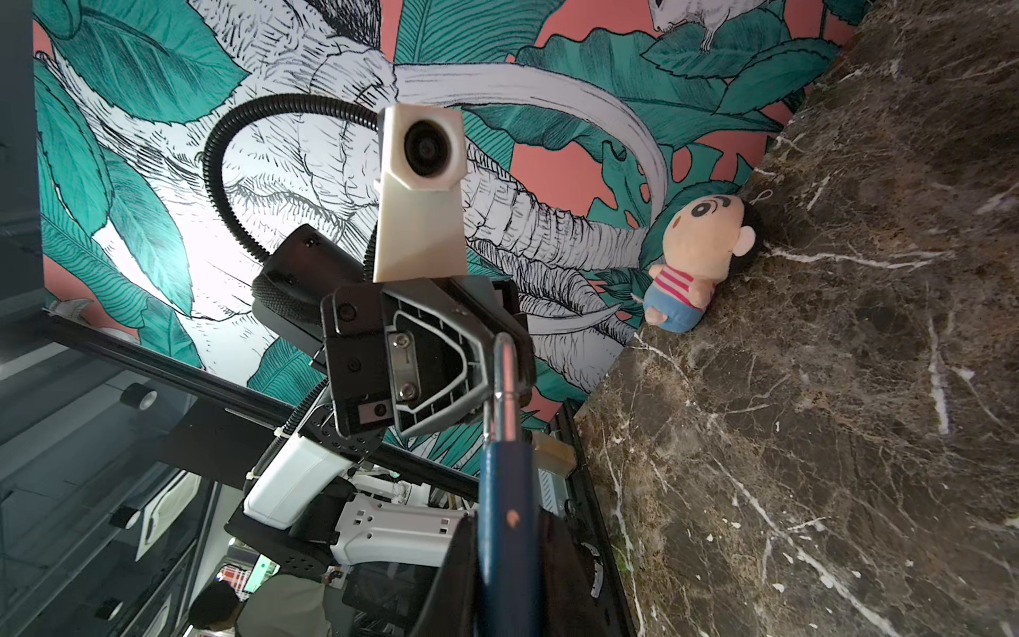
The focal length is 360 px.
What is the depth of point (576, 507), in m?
0.544
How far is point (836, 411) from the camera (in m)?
0.302
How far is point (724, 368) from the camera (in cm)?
42.3
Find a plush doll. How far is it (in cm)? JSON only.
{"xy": [713, 233], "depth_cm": 42.2}
